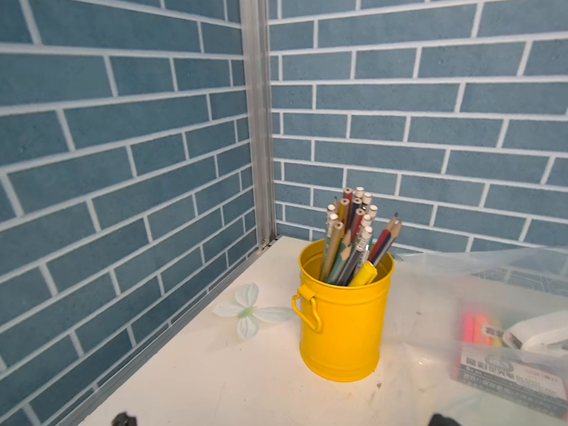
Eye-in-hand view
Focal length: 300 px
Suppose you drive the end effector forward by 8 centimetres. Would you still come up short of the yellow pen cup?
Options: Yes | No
Yes

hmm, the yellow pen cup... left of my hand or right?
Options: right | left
right

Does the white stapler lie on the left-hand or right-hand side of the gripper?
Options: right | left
right

